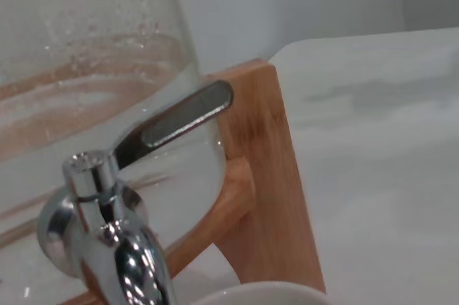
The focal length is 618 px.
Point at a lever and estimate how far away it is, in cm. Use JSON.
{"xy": [172, 121], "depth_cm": 18.4}
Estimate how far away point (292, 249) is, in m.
0.317
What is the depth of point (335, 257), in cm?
37.1
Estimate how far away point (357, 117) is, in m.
0.539
